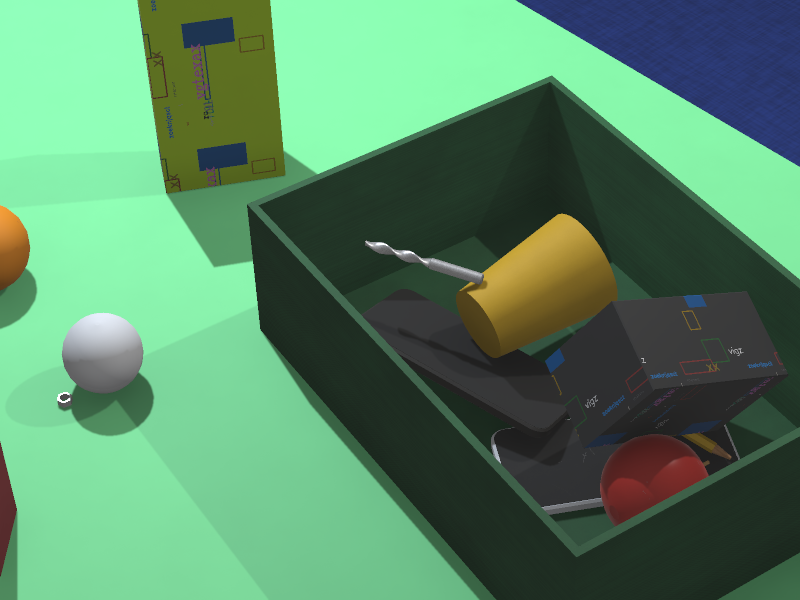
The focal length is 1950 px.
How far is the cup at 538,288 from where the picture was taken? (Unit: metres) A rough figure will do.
1.3 m

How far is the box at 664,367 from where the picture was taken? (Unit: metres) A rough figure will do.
1.2 m

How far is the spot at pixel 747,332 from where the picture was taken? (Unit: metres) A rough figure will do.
1.3 m

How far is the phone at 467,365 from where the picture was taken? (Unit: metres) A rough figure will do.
1.3 m

